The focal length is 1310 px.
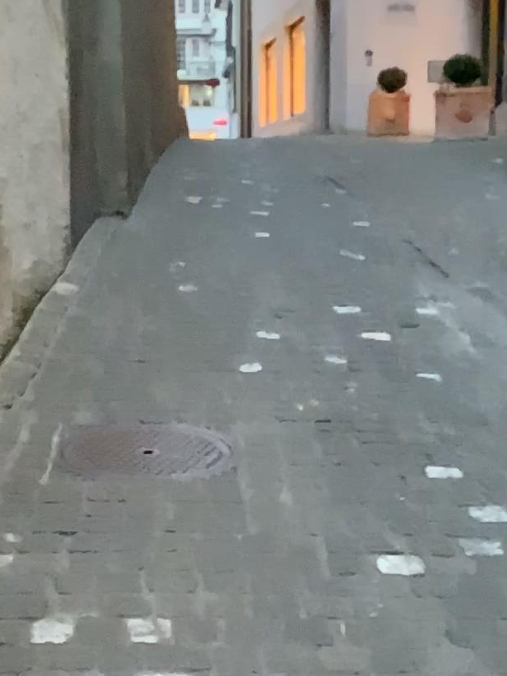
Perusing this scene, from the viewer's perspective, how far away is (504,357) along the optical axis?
4559mm

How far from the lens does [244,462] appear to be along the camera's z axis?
11.3 ft

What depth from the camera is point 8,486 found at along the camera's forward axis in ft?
10.5

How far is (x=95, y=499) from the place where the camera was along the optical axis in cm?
314

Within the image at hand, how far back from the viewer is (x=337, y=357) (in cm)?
450

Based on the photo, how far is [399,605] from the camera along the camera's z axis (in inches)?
103
